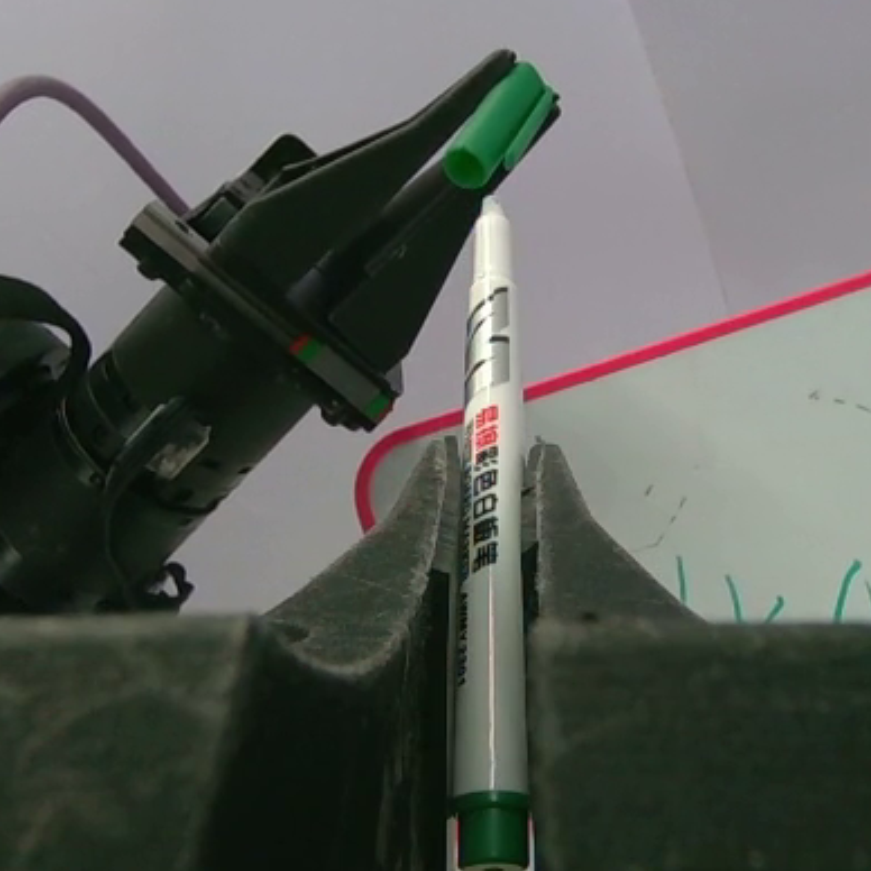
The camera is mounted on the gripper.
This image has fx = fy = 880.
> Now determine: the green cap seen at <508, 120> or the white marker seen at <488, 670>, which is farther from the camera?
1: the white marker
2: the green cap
2: the green cap
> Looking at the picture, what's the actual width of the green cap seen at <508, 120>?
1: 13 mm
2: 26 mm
1: 13 mm
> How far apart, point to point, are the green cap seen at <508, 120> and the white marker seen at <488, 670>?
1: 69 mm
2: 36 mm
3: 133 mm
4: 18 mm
3: 133 mm
